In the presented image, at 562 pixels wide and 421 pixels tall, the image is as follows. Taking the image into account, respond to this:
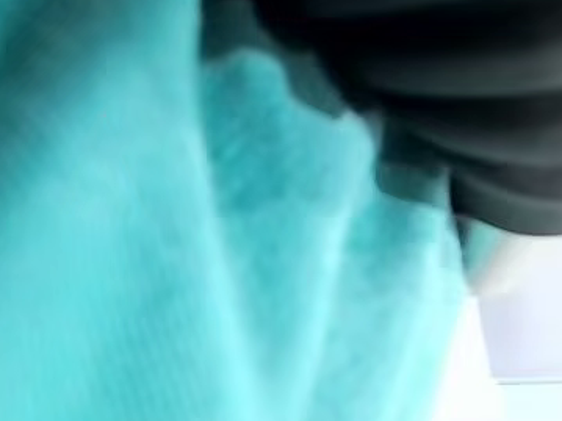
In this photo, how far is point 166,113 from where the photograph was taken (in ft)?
0.197

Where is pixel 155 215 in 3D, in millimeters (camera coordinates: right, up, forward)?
(-16, -1, 59)

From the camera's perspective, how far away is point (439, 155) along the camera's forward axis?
0.089 m

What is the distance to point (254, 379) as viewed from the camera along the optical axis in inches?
2.47

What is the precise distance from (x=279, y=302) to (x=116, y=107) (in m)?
0.033

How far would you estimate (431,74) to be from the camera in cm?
7.3

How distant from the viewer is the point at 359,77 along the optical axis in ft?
0.248

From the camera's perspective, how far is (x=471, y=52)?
7.0 centimetres

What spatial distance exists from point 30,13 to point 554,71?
2.71 inches

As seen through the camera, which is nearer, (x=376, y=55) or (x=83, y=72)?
(x=83, y=72)

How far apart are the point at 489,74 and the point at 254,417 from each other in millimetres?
57

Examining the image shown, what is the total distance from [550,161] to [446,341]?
0.115ft

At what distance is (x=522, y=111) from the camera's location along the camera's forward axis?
3.08 inches

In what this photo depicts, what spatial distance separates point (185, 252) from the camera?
0.195ft

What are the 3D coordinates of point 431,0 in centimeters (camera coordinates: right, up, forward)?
(2.0, 2.8, 6.6)

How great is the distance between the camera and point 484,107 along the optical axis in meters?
0.079

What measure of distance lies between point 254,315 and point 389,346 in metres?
0.026

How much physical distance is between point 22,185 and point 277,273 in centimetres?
3.4

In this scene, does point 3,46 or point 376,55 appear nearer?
point 3,46

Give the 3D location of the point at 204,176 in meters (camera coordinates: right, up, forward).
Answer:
(-0.010, 0.005, 0.063)

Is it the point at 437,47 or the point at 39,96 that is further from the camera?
the point at 437,47
